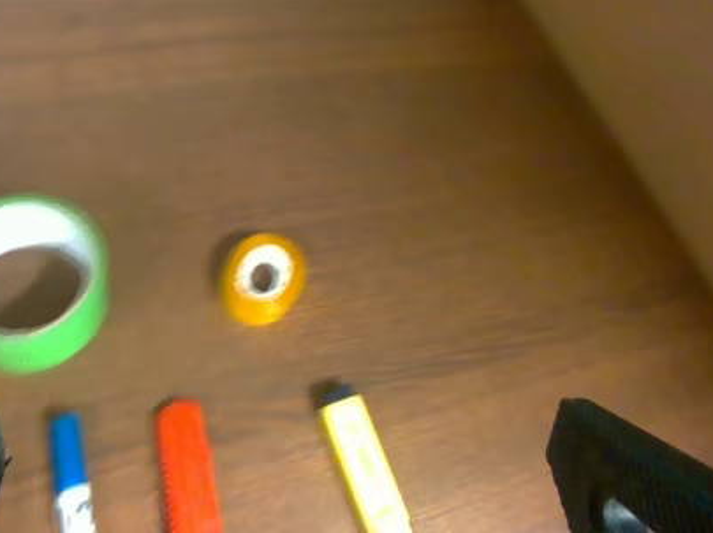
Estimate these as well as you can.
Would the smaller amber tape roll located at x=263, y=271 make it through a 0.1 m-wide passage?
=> yep
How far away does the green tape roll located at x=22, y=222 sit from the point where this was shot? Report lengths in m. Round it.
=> Measured from the camera, the green tape roll located at x=22, y=222 is 0.34 m away.
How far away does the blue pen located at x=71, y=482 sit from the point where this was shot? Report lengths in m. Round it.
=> Measured from the camera, the blue pen located at x=71, y=482 is 0.30 m away.
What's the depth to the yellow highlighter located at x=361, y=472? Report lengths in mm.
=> The depth of the yellow highlighter located at x=361, y=472 is 333 mm.
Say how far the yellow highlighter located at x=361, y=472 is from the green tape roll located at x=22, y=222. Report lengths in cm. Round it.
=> The 3D distance between the yellow highlighter located at x=361, y=472 and the green tape roll located at x=22, y=222 comes to 25 cm.
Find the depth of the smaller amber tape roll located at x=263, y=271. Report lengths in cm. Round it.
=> The smaller amber tape roll located at x=263, y=271 has a depth from the camera of 39 cm.
